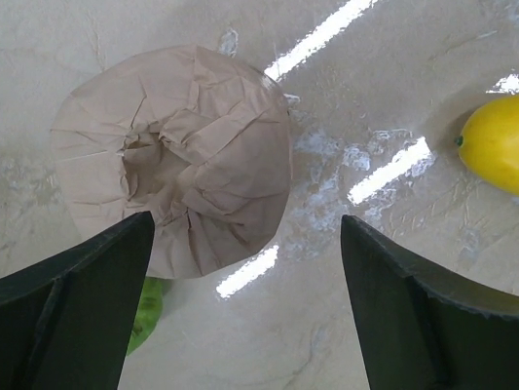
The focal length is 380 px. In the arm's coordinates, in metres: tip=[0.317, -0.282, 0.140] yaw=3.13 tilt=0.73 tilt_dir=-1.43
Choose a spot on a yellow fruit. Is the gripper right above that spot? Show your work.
Yellow fruit: at (514, 141)
Where the gripper would land: (248, 215)
Offset right in the picture ≈ 0.134 m
Offset up in the picture ≈ 0.028 m
Picture right, in the arm's axes = (cos(yaw), sin(yaw)) = (cos(3.13), sin(3.13)) = (-1.000, 0.012)
Picture up, in the arm's axes = (-sin(yaw), cos(yaw)) = (-0.012, -1.000)
Move = offset right × picture right + offset up × picture up = 0.134 × (-1.000, 0.012) + 0.028 × (-0.012, -1.000) = (-0.134, -0.026) m
Goal = tip + move = (0.317, -0.282) + (-0.134, -0.026) = (0.183, -0.308) m
Distance to move = √((-0.134)² + (-0.026)²) = 0.136 m
Lined up (within 0.02 m)? 0.136 ≥ 0.02, so no
